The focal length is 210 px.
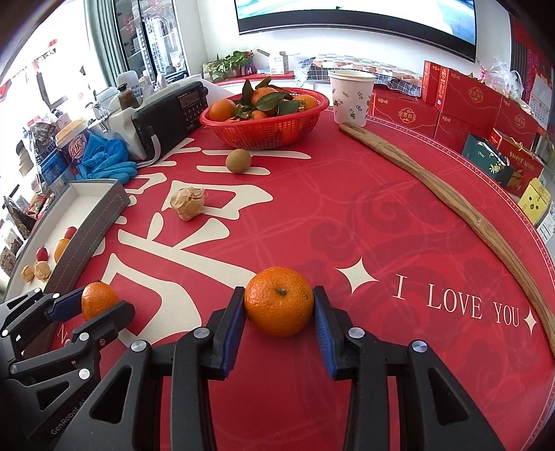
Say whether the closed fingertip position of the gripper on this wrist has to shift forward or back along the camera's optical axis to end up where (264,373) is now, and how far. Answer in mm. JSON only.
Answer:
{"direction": "back", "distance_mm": 28}

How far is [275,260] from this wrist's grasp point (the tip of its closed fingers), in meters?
0.029

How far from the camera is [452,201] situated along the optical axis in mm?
158

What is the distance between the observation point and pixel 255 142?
226mm

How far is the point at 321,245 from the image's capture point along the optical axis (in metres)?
0.152

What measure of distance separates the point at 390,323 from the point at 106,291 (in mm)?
188

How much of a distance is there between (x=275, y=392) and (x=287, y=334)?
3.6 cm

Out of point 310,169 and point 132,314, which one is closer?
point 132,314

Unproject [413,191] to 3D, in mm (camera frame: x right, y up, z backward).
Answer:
(135, 46, -182)

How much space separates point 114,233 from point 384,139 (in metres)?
0.345

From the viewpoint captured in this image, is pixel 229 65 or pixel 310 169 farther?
pixel 229 65

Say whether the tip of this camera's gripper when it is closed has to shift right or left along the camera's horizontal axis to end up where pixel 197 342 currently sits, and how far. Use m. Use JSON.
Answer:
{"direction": "left", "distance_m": 0.031}

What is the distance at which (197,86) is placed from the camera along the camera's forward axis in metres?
0.293

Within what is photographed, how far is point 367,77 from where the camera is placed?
0.210 metres

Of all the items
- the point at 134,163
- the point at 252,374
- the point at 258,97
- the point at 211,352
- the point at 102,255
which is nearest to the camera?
the point at 211,352

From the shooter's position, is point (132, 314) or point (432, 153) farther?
point (432, 153)

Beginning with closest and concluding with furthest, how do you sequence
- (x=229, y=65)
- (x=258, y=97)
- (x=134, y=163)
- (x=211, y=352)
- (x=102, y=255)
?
(x=211, y=352) < (x=102, y=255) < (x=258, y=97) < (x=134, y=163) < (x=229, y=65)

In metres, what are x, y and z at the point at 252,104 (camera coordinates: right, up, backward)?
(-0.033, 0.160, -0.221)

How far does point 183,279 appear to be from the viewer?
0.145 meters

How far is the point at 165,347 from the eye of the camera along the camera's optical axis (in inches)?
2.69

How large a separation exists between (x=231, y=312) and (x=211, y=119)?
252mm

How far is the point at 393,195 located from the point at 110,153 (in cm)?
40.8

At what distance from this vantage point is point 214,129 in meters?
0.226

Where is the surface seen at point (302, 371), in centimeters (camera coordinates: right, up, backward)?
(1.3, -7.3, -10.1)

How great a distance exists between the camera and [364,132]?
0.247m

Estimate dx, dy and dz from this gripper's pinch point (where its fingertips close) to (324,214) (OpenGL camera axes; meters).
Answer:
(0.036, 0.056, -0.043)

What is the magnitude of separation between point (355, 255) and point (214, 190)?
0.149m
